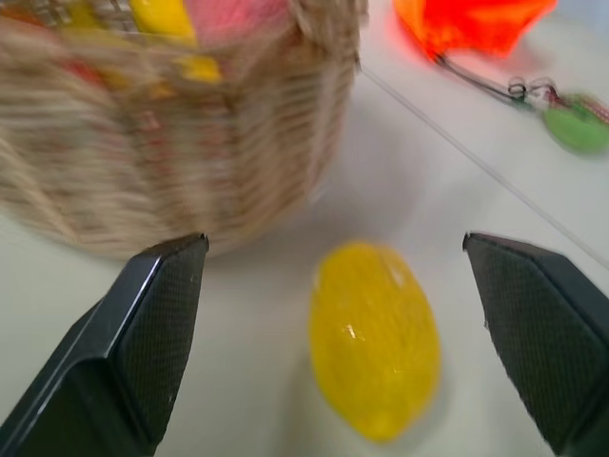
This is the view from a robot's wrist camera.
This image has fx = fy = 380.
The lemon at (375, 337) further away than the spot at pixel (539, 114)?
No
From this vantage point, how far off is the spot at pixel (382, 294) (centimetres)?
It's roughly 13.4 centimeters from the lens.
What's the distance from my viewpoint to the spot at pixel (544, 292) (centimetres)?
The depth is 7.0 centimeters.
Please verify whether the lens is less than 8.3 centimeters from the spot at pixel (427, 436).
No
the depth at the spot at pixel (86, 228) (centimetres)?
Roughly 13.9 centimeters from the viewpoint.
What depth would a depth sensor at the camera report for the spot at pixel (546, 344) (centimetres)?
About 6.9 centimeters.
